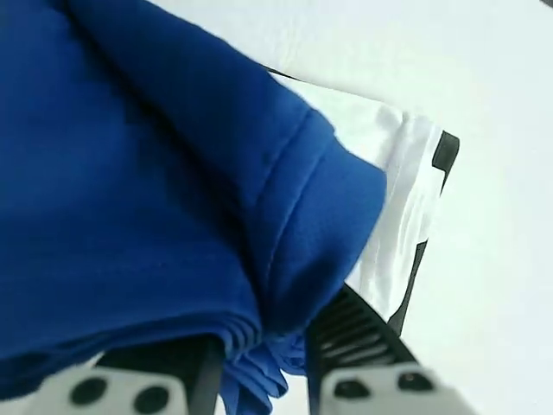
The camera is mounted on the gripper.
How far is it from the black shirt at pixel x=444, y=150 over to the white shirt at pixel x=389, y=226?
66 millimeters

What's the range from the camera to the point at x=277, y=64?
264 millimeters

please estimate depth for the point at x=508, y=120
308 millimeters

Along the viewing direction, how far away is the white shirt at pixel x=389, y=226?
239 millimeters

What distance is the black shirt at pixel x=444, y=150 from the camera at?
257 millimeters

Work out which of the point at x=480, y=67 and the point at x=443, y=146 is closer to the camera.
The point at x=443, y=146

Say the depth of the point at x=237, y=38.
257 millimeters

Distance between the point at x=508, y=120 and the point at x=443, y=146 please
94 millimeters

